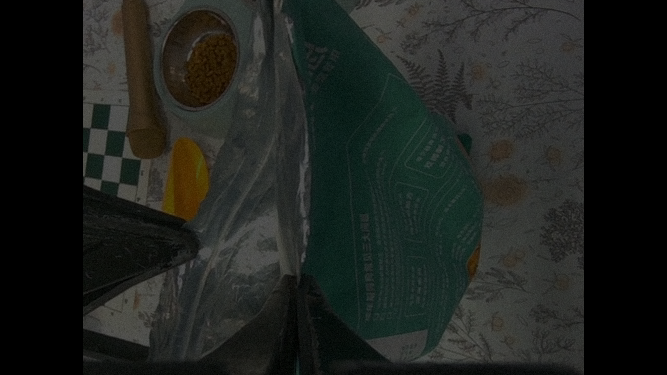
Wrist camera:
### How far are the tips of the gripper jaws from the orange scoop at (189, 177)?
Estimated at 42.4 cm.

